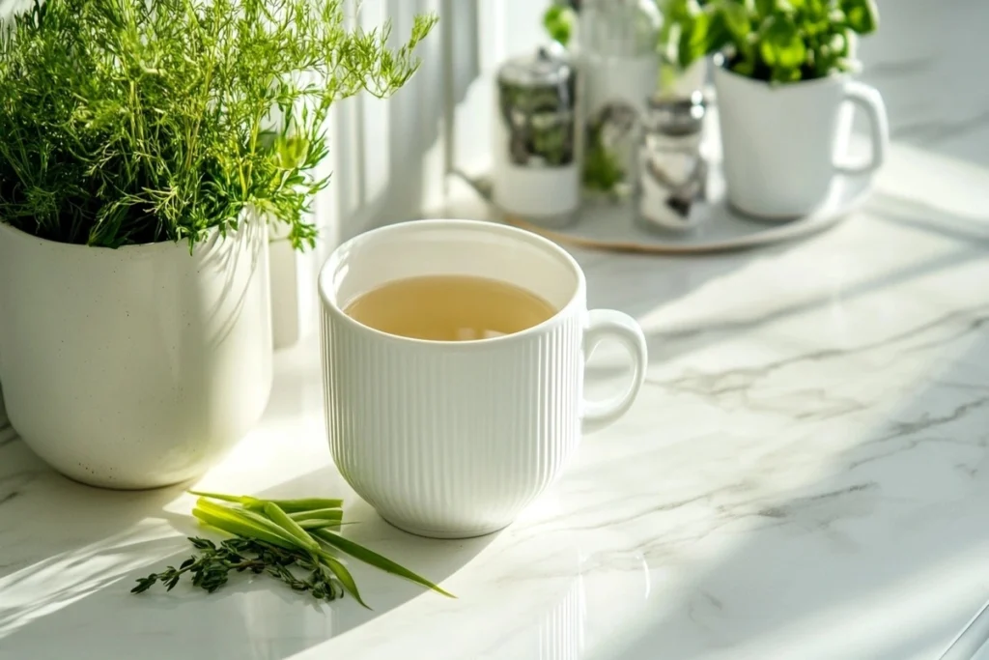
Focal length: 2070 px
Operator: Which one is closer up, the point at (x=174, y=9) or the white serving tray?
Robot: The point at (x=174, y=9)
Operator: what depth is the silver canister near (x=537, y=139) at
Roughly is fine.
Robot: 139 centimeters
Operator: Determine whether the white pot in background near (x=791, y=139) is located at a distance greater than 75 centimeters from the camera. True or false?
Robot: True
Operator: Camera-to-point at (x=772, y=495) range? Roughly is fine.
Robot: 118 centimeters
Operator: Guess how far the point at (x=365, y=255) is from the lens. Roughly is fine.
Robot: 114 centimeters
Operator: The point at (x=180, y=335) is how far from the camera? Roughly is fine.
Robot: 110 centimeters
